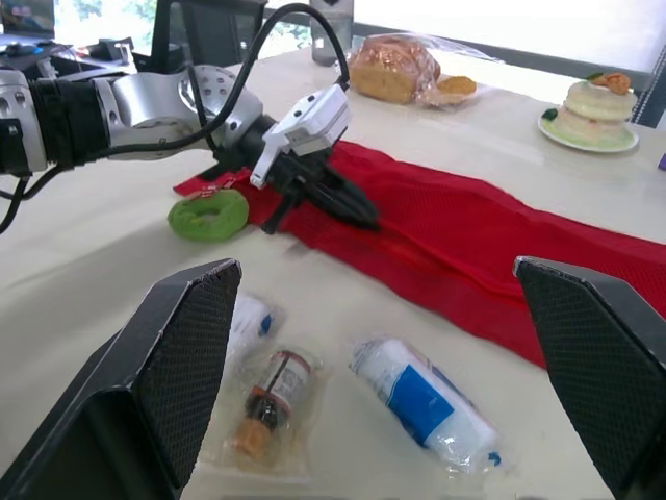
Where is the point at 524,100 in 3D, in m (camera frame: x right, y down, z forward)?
(0.293, -0.234, 0.623)

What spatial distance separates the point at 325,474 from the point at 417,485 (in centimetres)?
5.0

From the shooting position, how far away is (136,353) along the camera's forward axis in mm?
60

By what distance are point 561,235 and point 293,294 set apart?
0.24m

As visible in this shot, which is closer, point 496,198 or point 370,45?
point 496,198

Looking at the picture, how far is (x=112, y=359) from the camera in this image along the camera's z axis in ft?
0.20

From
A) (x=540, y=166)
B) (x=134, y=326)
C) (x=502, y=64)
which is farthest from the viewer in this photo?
(x=502, y=64)

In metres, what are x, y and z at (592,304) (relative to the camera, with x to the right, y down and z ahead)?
(0.046, 0.009, 0.072)

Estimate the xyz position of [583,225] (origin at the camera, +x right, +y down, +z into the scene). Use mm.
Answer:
(227, -24, 369)

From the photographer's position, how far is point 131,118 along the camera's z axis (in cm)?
30.1

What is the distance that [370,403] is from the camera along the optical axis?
251 mm

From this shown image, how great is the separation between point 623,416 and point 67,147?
343mm

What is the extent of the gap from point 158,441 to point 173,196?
1.312 feet

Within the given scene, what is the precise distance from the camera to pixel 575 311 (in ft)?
0.25

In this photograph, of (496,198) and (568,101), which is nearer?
(496,198)

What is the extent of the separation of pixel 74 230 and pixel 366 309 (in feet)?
0.96

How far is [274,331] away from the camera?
0.29m

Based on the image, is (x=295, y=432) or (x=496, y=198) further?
(x=496, y=198)

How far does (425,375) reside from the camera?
235mm

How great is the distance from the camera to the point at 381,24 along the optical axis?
89.7 cm

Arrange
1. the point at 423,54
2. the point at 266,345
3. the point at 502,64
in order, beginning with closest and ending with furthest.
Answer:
the point at 266,345
the point at 423,54
the point at 502,64

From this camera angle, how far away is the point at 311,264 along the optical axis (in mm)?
347

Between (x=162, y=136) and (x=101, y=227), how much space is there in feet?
0.43
